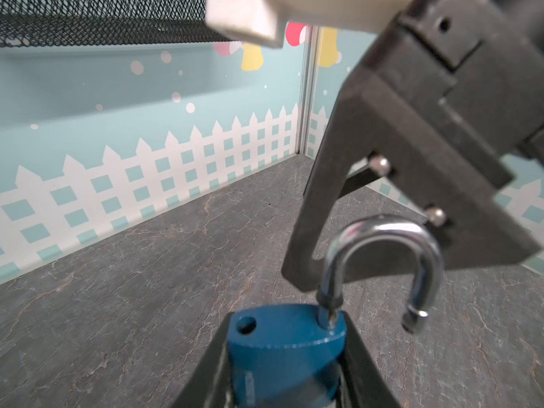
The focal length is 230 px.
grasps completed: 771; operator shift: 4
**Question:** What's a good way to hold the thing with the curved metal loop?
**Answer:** Grip its solid body firmly

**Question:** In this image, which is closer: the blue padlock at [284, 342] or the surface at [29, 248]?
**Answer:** The blue padlock at [284, 342]

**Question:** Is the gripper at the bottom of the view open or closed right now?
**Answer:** It is closed around the blue padlock.

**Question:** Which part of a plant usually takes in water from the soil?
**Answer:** The roots

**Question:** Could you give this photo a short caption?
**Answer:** A blue padlock with its shackle open sits in front of a wall decorated with a white picket fence.

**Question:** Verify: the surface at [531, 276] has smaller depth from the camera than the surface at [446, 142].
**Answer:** No

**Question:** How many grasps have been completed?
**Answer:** 771 grasps have been completed.

